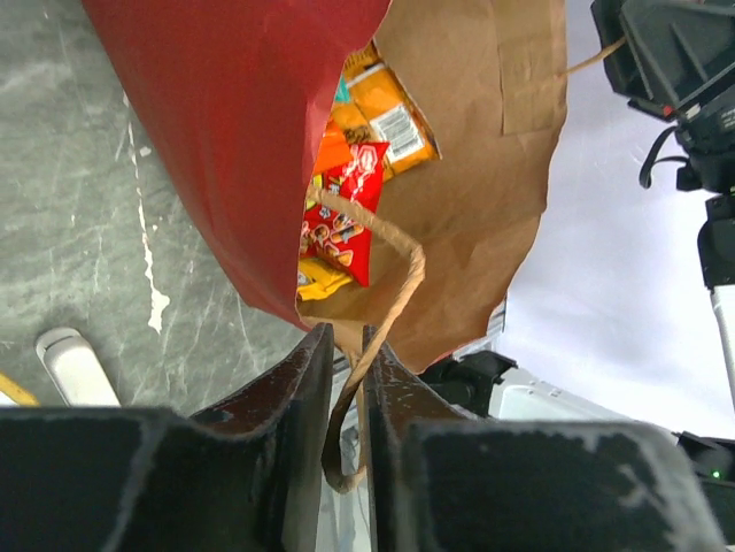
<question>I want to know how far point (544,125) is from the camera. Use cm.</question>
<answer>about 37.2 cm</answer>
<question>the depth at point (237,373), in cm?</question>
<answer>about 46.0 cm</answer>
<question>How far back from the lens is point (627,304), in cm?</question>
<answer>about 73.3 cm</answer>
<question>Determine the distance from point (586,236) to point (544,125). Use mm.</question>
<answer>about 442 mm</answer>
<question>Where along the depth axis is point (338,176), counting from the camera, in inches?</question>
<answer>about 13.5 in</answer>
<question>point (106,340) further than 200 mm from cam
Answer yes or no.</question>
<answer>yes</answer>
